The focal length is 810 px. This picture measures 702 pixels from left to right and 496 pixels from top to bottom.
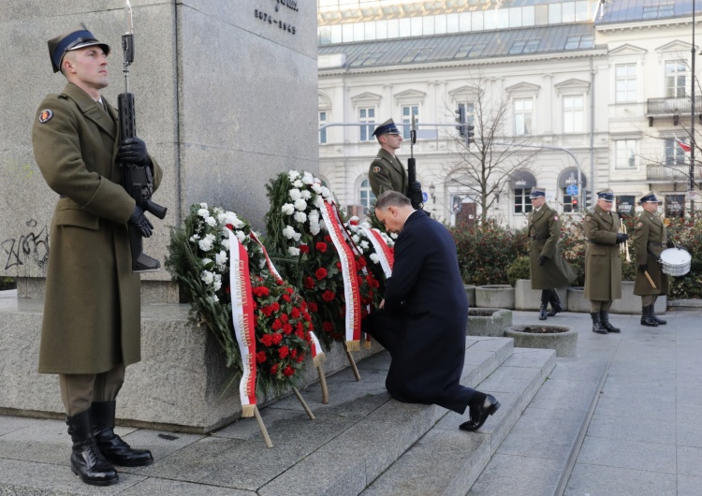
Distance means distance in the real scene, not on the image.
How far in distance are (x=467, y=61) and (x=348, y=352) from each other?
44.1 m

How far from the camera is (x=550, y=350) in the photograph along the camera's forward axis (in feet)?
30.3

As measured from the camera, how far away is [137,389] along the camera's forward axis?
5086mm

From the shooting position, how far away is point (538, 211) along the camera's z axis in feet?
45.4

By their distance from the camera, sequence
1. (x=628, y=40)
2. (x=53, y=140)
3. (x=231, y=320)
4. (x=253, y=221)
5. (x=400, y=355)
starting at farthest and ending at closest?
(x=628, y=40) → (x=253, y=221) → (x=400, y=355) → (x=231, y=320) → (x=53, y=140)

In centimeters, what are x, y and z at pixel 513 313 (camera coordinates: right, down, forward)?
(300, 120, 1491)

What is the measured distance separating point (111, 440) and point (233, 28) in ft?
12.0

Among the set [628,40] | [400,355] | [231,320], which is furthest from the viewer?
[628,40]

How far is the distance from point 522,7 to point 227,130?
177 ft

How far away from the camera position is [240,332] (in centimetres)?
471

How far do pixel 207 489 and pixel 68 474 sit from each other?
2.63ft

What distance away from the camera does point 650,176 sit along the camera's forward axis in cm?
4466

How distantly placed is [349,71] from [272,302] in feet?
154

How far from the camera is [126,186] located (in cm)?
421

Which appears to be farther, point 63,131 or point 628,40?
point 628,40

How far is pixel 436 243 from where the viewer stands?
5.63m

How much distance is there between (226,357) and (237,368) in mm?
159

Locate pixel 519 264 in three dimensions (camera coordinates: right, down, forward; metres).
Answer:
(3.28, 0.32, 15.66)

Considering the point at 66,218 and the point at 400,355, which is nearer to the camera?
the point at 66,218

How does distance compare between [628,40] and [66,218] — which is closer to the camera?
[66,218]

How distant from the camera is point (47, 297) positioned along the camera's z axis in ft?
13.4

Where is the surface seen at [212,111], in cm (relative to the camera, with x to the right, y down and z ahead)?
(-108, -106, 631)

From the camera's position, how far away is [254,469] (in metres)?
4.25
